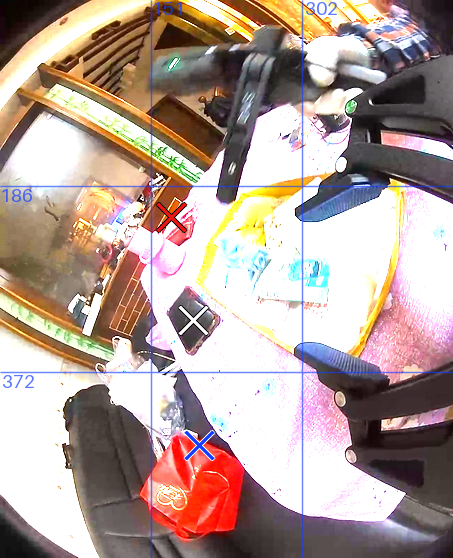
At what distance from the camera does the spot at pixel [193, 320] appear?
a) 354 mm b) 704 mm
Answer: a
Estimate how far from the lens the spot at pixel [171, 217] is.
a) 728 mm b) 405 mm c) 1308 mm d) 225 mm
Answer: c
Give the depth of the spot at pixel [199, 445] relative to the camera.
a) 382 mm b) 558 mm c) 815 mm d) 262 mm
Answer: b
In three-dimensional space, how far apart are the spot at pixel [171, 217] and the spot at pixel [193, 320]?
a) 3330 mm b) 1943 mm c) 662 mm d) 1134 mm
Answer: d
